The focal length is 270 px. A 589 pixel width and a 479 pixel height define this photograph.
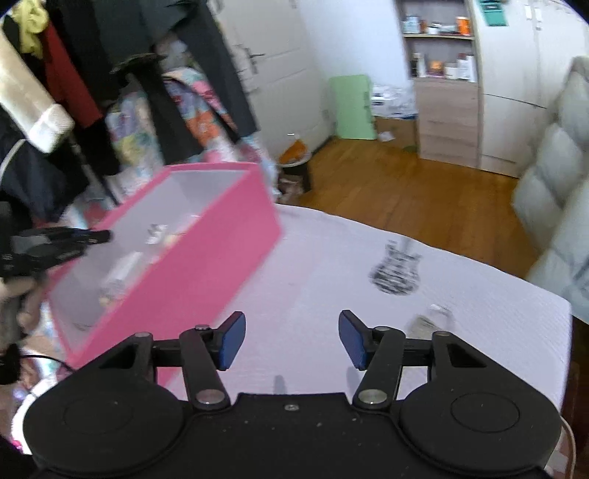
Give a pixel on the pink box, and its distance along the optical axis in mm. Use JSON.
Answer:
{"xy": [206, 265], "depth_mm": 264}

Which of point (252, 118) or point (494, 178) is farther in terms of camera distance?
point (494, 178)

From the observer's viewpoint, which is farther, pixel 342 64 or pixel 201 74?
pixel 342 64

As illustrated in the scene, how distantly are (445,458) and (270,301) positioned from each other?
0.273m

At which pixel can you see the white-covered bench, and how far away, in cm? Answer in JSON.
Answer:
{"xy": [331, 265], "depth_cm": 31.4}

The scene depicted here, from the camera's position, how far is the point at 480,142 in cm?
137.3

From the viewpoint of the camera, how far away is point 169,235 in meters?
0.426

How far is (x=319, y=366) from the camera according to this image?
23.4 cm

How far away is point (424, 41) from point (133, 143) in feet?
5.940

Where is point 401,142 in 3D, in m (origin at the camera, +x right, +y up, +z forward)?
(0.831, 0.872, 1.869)

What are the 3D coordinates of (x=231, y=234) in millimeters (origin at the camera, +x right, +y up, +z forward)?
(-66, 22, 285)

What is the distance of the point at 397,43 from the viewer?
1426 millimetres

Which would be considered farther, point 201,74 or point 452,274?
point 201,74

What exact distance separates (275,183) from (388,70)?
135.0 cm

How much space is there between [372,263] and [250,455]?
0.913ft

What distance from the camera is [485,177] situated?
1443mm

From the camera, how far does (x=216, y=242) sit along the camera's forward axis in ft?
0.881

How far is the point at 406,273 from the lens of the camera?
27.8 centimetres

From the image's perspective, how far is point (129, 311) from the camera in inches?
7.70
